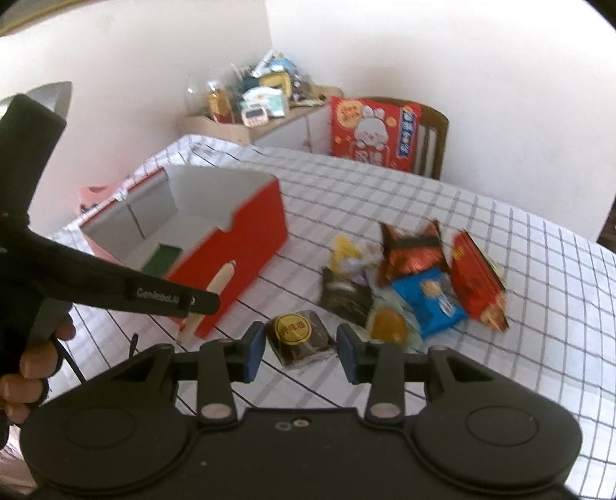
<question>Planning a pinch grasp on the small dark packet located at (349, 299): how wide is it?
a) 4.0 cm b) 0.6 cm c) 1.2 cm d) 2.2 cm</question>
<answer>a</answer>
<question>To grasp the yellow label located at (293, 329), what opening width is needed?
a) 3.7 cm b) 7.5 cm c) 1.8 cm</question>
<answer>c</answer>
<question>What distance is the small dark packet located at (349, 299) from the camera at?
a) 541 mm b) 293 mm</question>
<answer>b</answer>
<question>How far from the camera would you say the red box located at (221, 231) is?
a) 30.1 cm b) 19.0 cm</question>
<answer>a</answer>
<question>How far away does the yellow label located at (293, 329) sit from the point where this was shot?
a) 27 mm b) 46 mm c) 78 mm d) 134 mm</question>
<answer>d</answer>
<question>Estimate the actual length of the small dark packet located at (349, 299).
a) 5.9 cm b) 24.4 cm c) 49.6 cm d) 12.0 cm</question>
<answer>a</answer>
